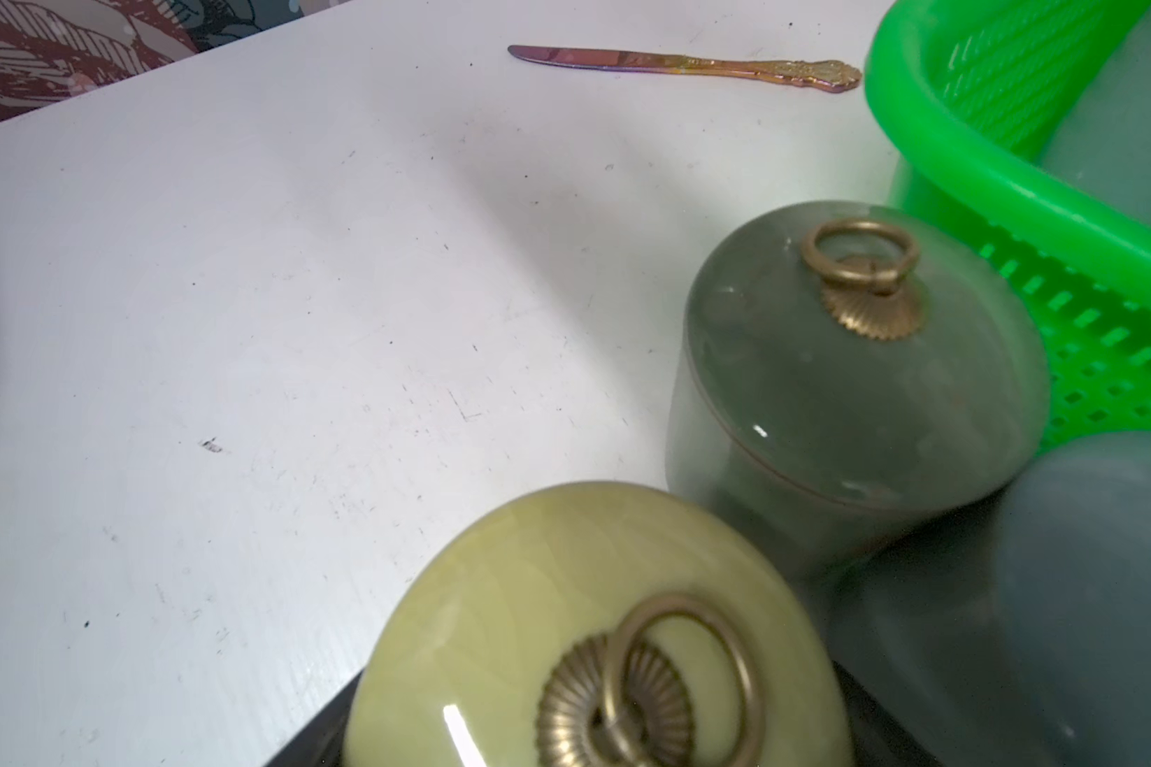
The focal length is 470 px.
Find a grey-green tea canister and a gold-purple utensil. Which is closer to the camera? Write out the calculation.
Grey-green tea canister: pixel (859, 400), depth ≈ 9.3 cm
Gold-purple utensil: pixel (831, 77), depth ≈ 29.3 cm
Comparison: 9.3 < 29.3
Closer: grey-green tea canister
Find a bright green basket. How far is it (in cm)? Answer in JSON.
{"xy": [1149, 310], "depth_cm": 10.8}
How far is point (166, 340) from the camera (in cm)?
22.2
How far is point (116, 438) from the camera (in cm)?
20.0
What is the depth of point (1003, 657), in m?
0.081
